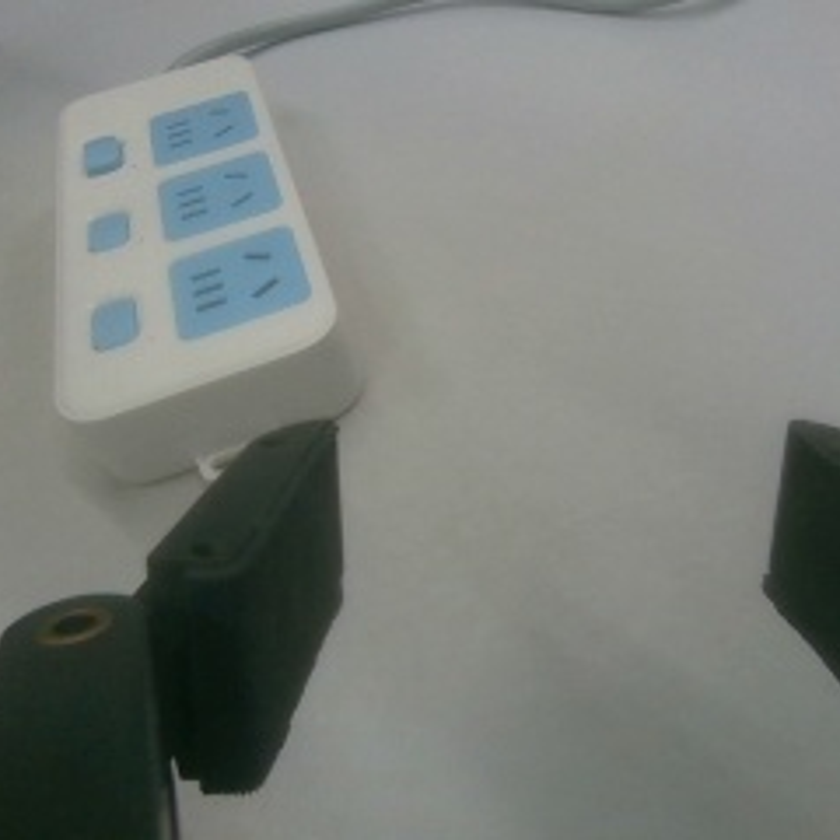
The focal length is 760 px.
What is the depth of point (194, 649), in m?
0.068
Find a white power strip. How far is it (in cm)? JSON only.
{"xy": [201, 348], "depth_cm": 18.5}
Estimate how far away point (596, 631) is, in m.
0.163
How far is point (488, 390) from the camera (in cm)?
20.7
